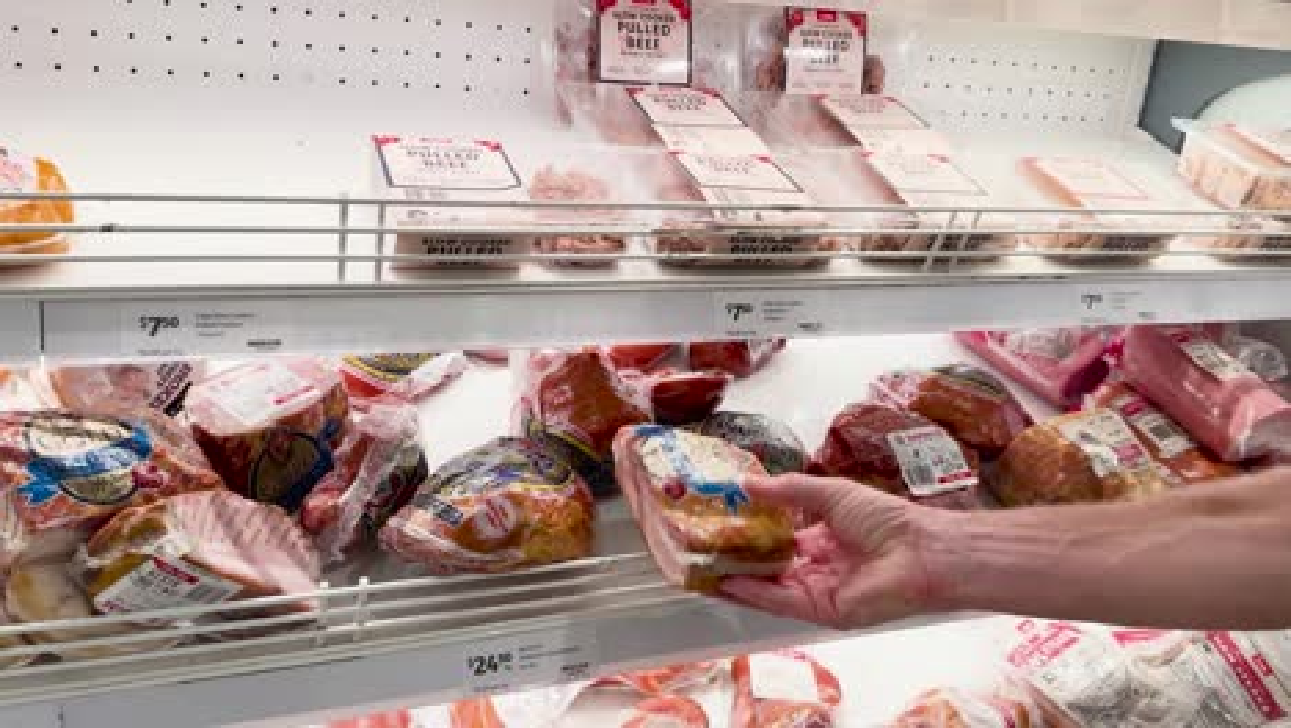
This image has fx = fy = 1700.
[request] camera to the vacuum sealed meat package @ column 495, row 511 distance pls
In cm, please.
[reply] 131
[request] What's the distance to the pink packaged meat @ column 271, row 426 from the camera position (cm)?
[reply] 138
[request] Which of the surface at column 1284, row 210 and the surface at column 23, row 437 is the camera farther from?
[reply] surface at column 1284, row 210
